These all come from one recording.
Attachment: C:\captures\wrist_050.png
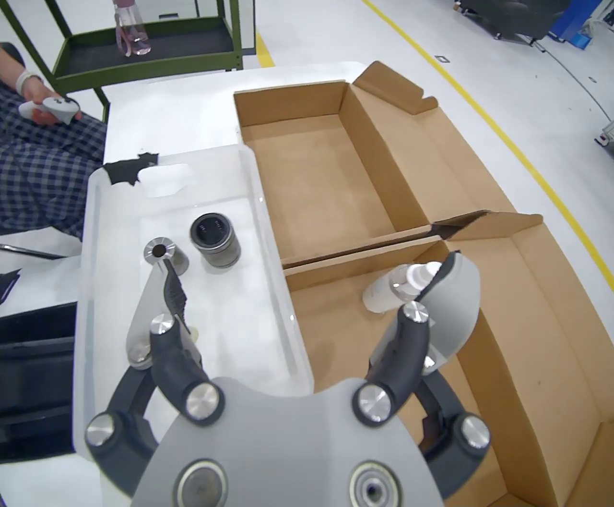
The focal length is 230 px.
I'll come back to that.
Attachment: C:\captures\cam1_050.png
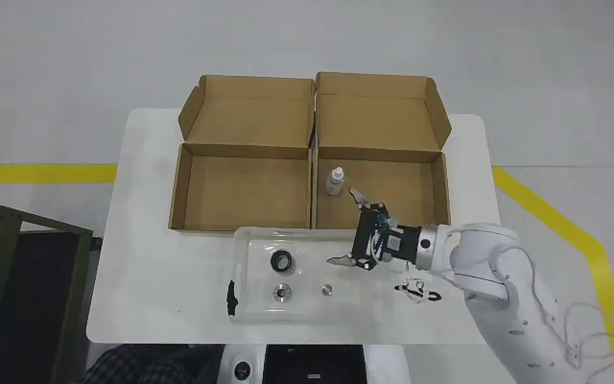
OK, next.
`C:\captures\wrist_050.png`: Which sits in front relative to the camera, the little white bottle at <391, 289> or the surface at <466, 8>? the little white bottle at <391, 289>
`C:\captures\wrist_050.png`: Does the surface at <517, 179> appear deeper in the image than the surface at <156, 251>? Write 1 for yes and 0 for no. 1
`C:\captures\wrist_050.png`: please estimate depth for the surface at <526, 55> 2251 mm
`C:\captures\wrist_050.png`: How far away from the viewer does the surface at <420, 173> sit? 356 mm
